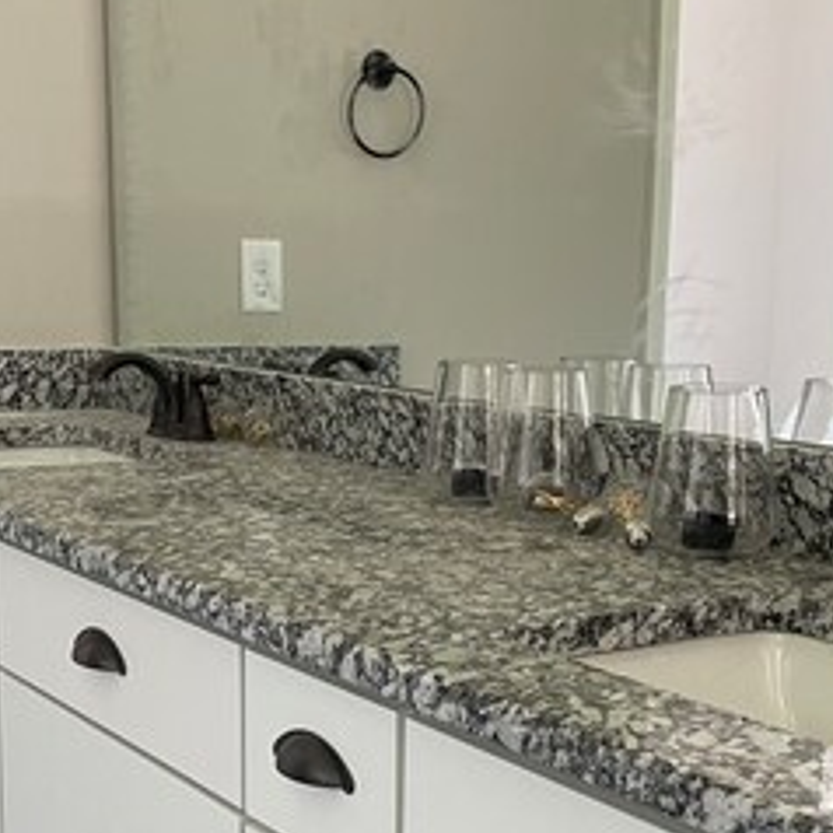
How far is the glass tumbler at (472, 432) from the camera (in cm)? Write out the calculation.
Edge pixels: (476, 360), (461, 503)
True span ≈ 16.5 cm
Apparent span = √((476 - 461)² + (503 - 360)²) = 144 px
Focal length ≈ 1650 px
Depth = focal length × true span / apparent span = 1650 × 16.5 / 144 = 189.1 cm
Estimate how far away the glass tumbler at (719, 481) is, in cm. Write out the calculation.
Edge pixels: (711, 383), (711, 558)
True span ≈ 16.5 cm
Apparent span = 558 - 383 = 175 px
Depth = focal length × true span / apparent span = 1650 × 16.5 / 175 = 155.6 cm
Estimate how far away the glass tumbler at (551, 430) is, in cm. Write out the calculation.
Edge pixels: (559, 364), (559, 514)
True span ≈ 16.8 cm
Apparent span = 514 - 364 = 150 px
Depth = focal length × true span / apparent span = 1650 × 16.8 / 150 = 184.8 cm
